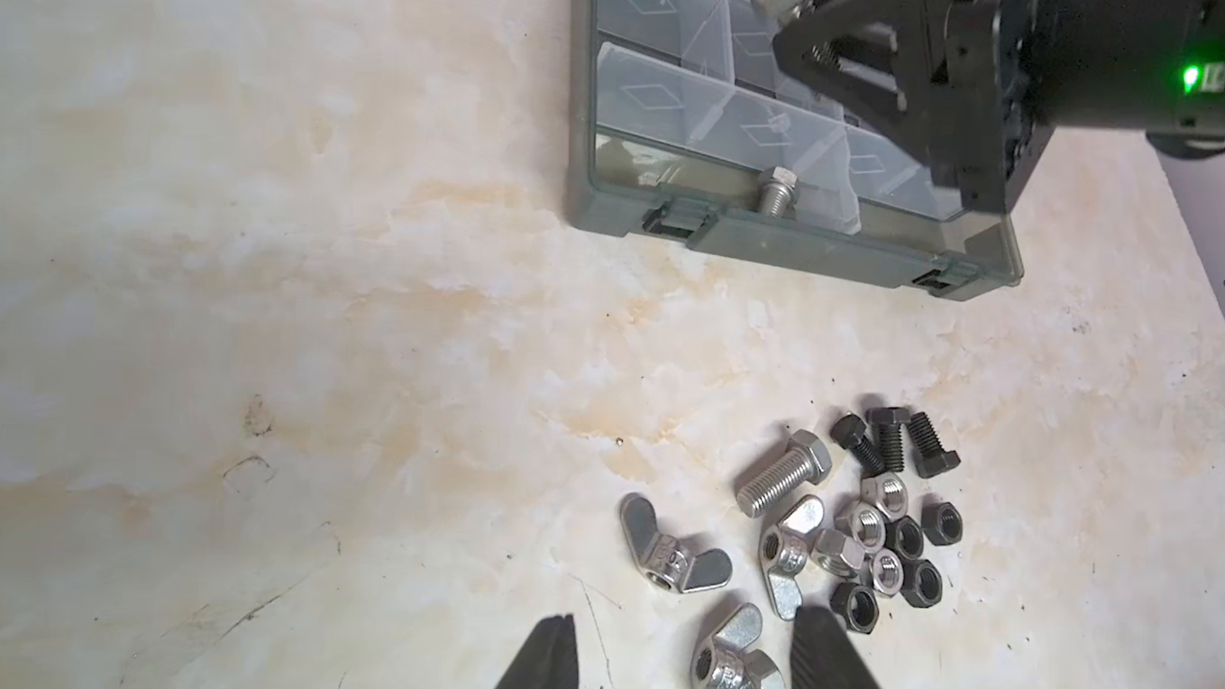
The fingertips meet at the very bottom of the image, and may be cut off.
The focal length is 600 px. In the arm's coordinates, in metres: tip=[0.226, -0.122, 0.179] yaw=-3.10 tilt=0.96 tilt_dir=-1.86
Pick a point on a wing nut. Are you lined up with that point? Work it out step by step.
Wing nut: at (726, 679)
Where the gripper would land if it went straight down: (488, 622)
Error right in the image ~ 0.098 m
Error up in the image ~ -0.022 m
Image right, in the arm's axes = (cos(yaw), sin(yaw)) = (cos(-3.10), sin(-3.10)) = (-0.999, -0.042)
Image up, in the arm's axes = (-sin(yaw), cos(yaw)) = (0.042, -0.999)
Move = error right * image right + error up * image up = 0.098 * (-0.999, -0.042) + (-0.022) * (0.042, -0.999) = (-0.099, 0.018) m
Goal = tip + move = (0.226, -0.122) + (-0.099, 0.018) = (0.127, -0.104) m
Distance to move = sqrt((-0.099)**2 + 0.018**2) = 0.101 m
Lined up (within 0.02 m)? 0.101 >= 0.02, so no
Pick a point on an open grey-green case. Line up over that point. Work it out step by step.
Open grey-green case: at (790, 237)
Where the gripper would land if it went straight down: (488, 622)
Error right in the image ~ 0.128 m
Error up in the image ~ 0.170 m
Image right, in the arm's axes = (cos(yaw), sin(yaw)) = (cos(-3.10), sin(-3.10)) = (-0.999, -0.042)
Image up, in the arm's axes = (-sin(yaw), cos(yaw)) = (0.042, -0.999)
Move = error right * image right + error up * image up = 0.128 * (-0.999, -0.042) + 0.170 * (0.042, -0.999) = (-0.121, -0.175) m
Goal = tip + move = (0.226, -0.122) + (-0.121, -0.175) = (0.105, -0.297) m
Distance to move = sqrt((-0.121)**2 + (-0.175)**2) = 0.213 m
Lined up already (within 0.02 m)? 0.213 >= 0.02, so no
